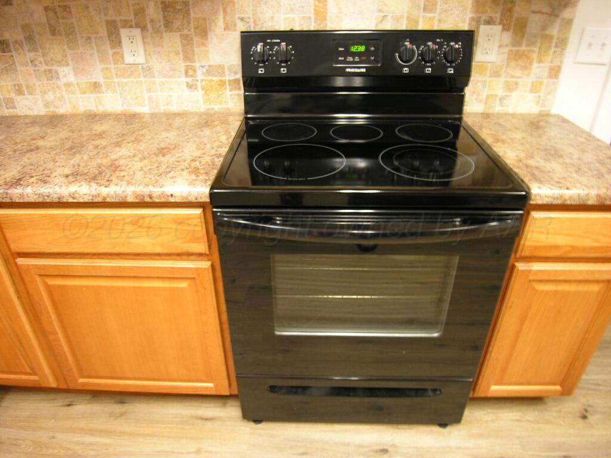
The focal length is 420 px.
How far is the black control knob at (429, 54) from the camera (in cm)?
136.7
